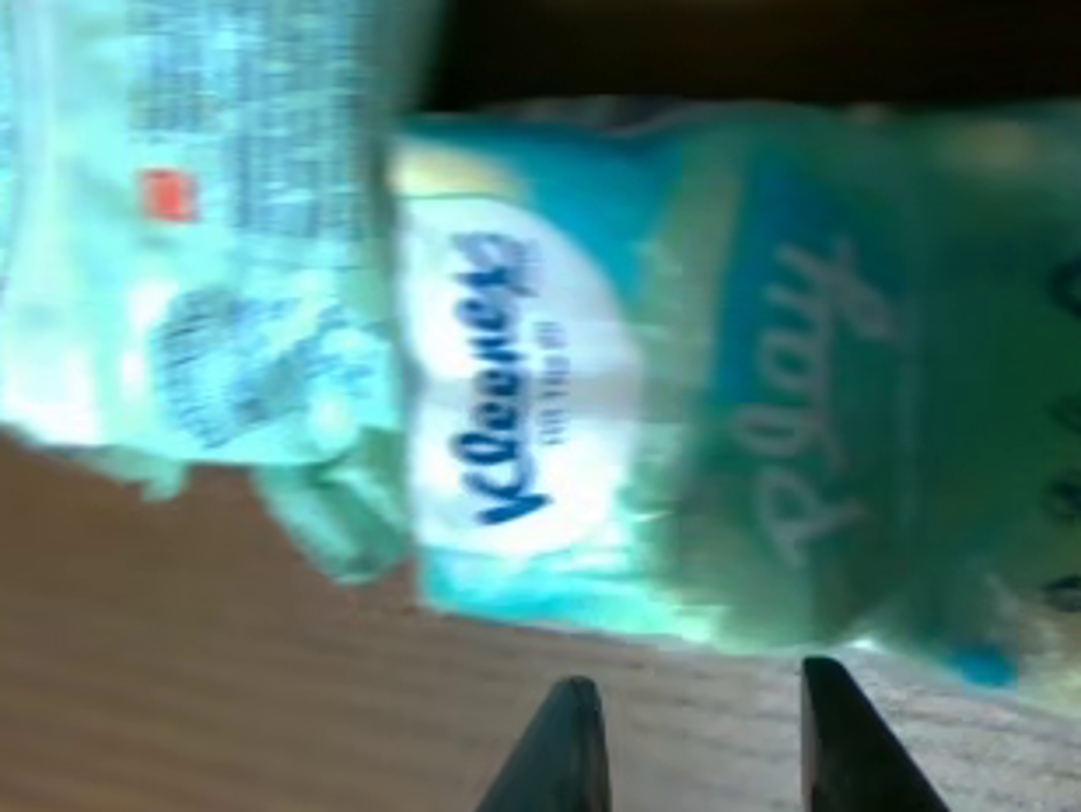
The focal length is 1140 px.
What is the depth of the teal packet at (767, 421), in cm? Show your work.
Real span ≈ 5.1 cm
Endpoints: (732, 649), (815, 110)
Span in the image = √((815 - 732)² + (649 - 110)²) = 545 px
Depth = focal length · real span / span in the image = 1140 · 5.1 / 545 = 10.7 cm
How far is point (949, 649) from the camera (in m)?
0.10
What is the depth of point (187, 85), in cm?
10.7
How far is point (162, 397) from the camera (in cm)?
11.9
